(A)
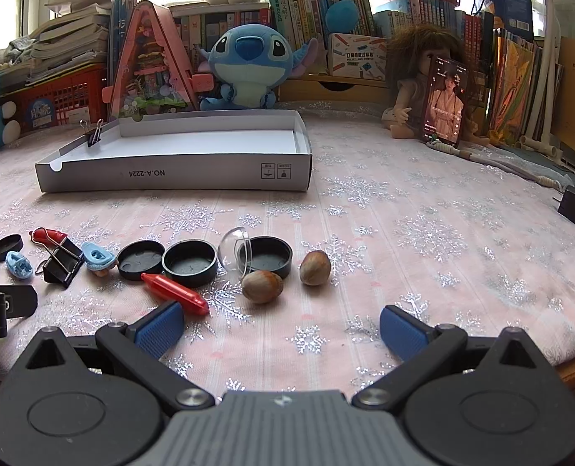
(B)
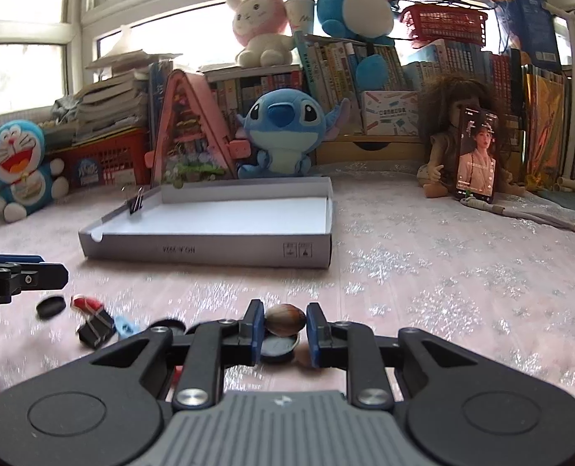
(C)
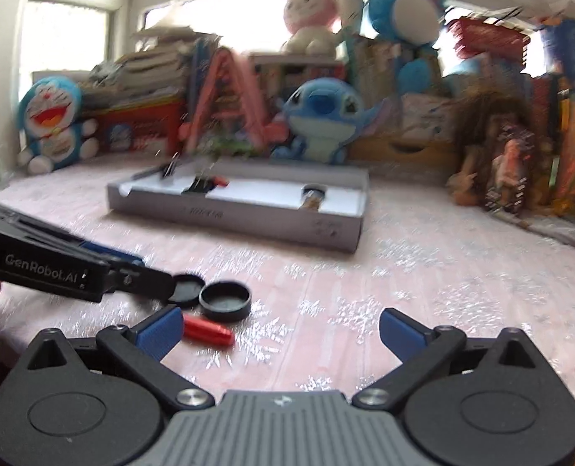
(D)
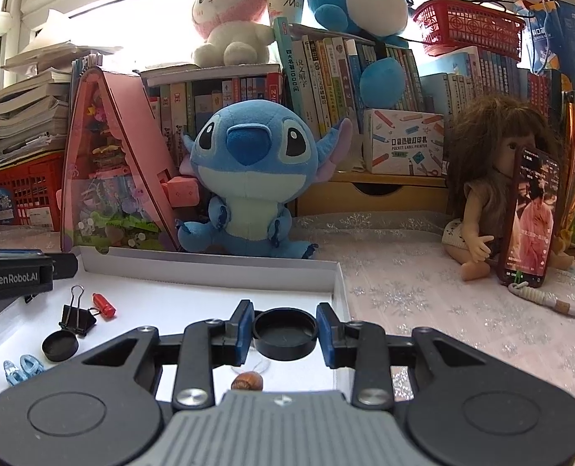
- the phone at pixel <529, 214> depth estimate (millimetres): 290
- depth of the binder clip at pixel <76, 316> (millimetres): 219
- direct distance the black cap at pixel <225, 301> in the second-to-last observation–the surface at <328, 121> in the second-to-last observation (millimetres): 411
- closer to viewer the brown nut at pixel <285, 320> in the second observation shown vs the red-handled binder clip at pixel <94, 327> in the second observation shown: brown nut
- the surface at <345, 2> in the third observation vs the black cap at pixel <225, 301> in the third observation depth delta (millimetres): 389
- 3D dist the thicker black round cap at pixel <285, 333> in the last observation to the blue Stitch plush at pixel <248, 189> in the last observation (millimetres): 221
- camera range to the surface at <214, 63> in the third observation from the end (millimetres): 774
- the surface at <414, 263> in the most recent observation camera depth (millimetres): 354
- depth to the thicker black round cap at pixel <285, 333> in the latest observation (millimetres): 136
